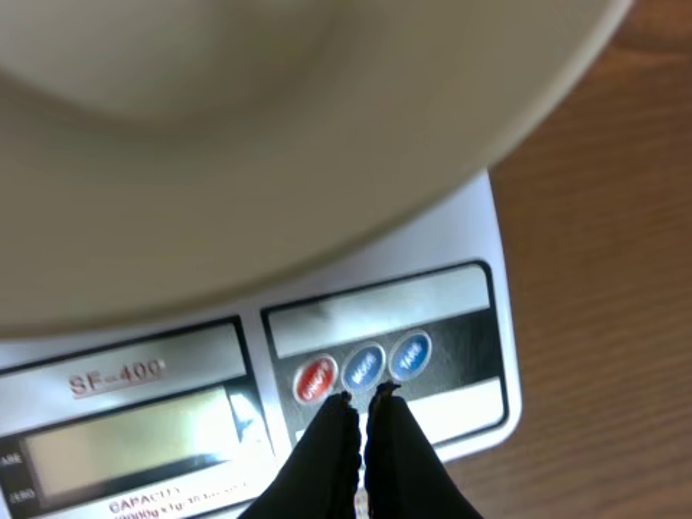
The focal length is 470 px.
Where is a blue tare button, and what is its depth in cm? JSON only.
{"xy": [411, 353], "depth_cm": 13.9}
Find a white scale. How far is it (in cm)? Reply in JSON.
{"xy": [136, 420], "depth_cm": 12.5}
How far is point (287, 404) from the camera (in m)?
0.134
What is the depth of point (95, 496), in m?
0.125
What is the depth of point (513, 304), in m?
0.166
